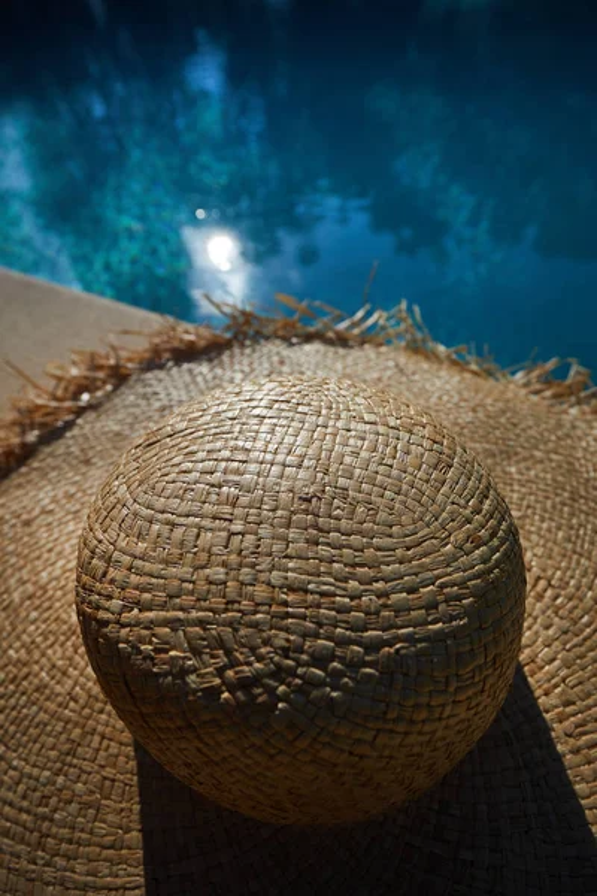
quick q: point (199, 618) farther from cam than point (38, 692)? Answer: No.
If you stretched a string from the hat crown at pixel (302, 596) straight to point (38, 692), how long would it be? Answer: Approximately 185 millimeters.
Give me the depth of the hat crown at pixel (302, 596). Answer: Approximately 358 millimeters.
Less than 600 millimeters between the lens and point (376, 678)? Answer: Yes.
